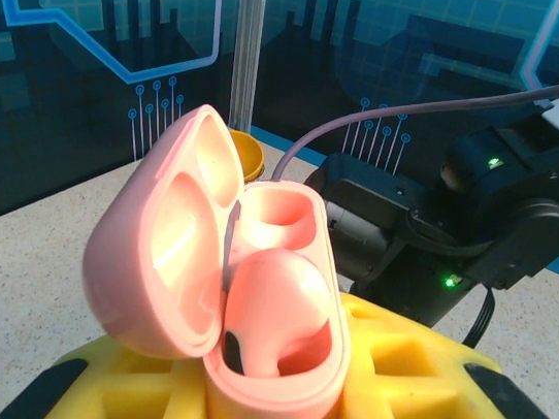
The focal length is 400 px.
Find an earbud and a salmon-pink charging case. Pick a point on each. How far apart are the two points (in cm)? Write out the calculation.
Earbud: pixel (278, 299), depth ≈ 6.3 cm
Salmon-pink charging case: pixel (155, 264), depth ≈ 5.5 cm
Difference across the image ≈ 1.9 cm
Depth difference = 6.3 − 5.5 = 0.8 cm
Total distance = √(difference across the image² + depth difference²) = √(1.9² + 0.8²) = 2.1 cm
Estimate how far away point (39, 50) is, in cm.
51.8
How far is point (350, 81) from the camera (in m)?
0.75
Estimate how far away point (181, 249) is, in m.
0.06
